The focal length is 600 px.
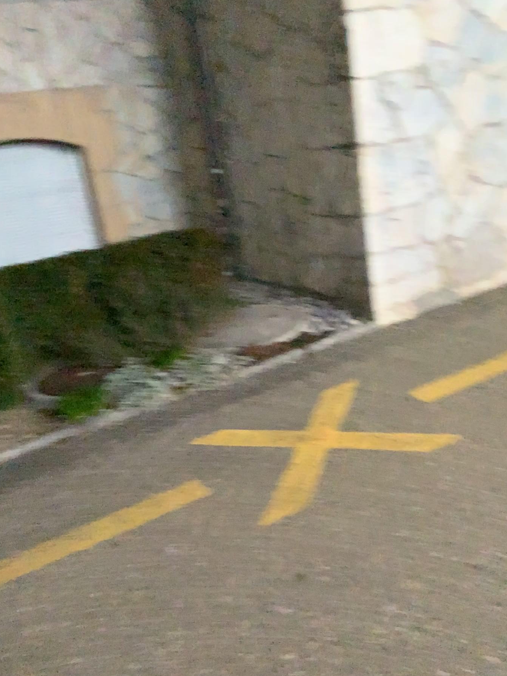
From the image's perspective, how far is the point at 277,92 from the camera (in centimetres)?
400

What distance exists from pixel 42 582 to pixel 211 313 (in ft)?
7.86

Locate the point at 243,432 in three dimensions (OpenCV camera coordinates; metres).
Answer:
(-0.05, 0.44, 2.79)

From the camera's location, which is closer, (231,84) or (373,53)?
(373,53)

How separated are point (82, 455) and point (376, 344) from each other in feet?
6.12

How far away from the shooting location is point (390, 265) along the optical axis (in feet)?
13.2

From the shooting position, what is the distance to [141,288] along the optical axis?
14.3 feet

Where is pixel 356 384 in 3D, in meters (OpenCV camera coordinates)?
(0.55, 0.25, 3.23)

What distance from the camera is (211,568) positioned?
2.13 meters

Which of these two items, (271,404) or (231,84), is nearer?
(271,404)

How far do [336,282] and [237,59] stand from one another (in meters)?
1.77

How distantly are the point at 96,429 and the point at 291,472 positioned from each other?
130 cm

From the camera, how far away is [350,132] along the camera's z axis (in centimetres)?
379

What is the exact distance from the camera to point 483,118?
3.92 m

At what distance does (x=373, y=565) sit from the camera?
6.63ft

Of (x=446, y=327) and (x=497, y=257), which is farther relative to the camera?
(x=497, y=257)

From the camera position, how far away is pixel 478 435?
8.86 ft

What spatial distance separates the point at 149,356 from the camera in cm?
397

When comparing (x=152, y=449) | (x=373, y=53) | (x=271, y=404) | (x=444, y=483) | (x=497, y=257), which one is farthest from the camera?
(x=497, y=257)

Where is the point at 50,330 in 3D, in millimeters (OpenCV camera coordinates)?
(-1310, -48, 3887)

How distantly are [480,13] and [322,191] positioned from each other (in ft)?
4.83

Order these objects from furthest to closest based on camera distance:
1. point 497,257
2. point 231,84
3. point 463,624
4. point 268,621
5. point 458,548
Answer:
point 231,84 > point 497,257 > point 458,548 > point 268,621 > point 463,624

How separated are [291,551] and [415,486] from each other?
584 millimetres
